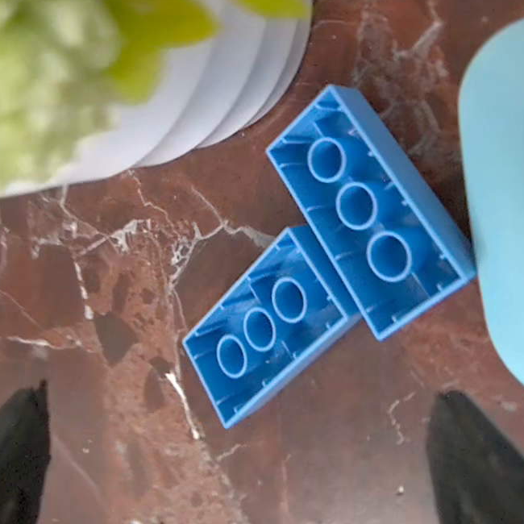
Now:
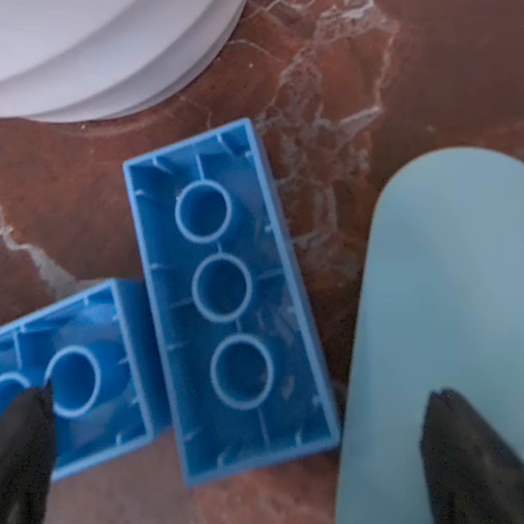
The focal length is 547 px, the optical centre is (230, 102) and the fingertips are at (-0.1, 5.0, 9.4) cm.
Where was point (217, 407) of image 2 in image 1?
[385, 285]
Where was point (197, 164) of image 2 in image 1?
[315, 129]
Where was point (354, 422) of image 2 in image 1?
[483, 260]
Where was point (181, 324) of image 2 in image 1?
[346, 240]
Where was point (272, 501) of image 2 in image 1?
[461, 341]
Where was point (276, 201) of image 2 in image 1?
[379, 130]
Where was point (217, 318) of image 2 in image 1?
[361, 227]
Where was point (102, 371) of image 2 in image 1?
[304, 287]
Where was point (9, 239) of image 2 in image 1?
[228, 228]
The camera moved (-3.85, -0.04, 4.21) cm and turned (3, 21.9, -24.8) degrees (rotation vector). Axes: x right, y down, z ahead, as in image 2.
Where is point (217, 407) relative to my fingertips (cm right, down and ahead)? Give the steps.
Same point in image 1: (385, 285)
Lens distortion: small
Corrected for the turn = (385, 285) rotated by (-3, -21.9, 24.8) degrees = (81, 320)
Shift in x = 81 - 217 = -136 px
Pixels from centre = 81 - 230 = -149 px
Depth = (focal length * move right - pixels from centre * move ahead) / shift = (547 * (-3.85) - (-149) * 4.21) / (-136) = (-2105.95 - (-627.29)) / (-136) = -1478.66 / (-136) = 10.9 cm
Right of the camera: about -0.3 cm
Down from the camera: about 5.7 cm
From the fingertips = (right, down, depth) - fingertips = (-0.3, 5.7, 10.9) - (-0.1, 5.0, 9.4) = (-0.2, 0.7, 1.5) cm
Between the fingers? maybe
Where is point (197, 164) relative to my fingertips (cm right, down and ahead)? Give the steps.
Same point in image 1: (315, 129)
Lens distortion: small
Corrected for the turn = (315, 129) rotated by (-3, -21.9, 24.8) degrees = (83, 146)
Shift in x = 83 - 197 = -114 px
Pixels from centre = 83 - 230 = -147 px
Depth = (focal length * move right - pixels from centre * move ahead) / shift = (547 * (-3.85) - (-147) * 4.21) / (-114) = (-2105.95 - (-618.87)) / (-114) = -1487.08 / (-114) = 13.0 cm
Right of the camera = (x - centre x) * depth / focal length = (197 - 230) * 13.0 / 547 = -0.8 cm
Down from the camera = (y - centre y) * depth / focal length = (164 - 102) * 13.0 / 547 = 1.5 cm
From the fingertips = (right, down, depth) - fingertips = (-0.8, 1.5, 13.0) - (-0.1, 5.0, 9.4) = (-0.7, -3.5, 3.6) cm
Between the fingers? no
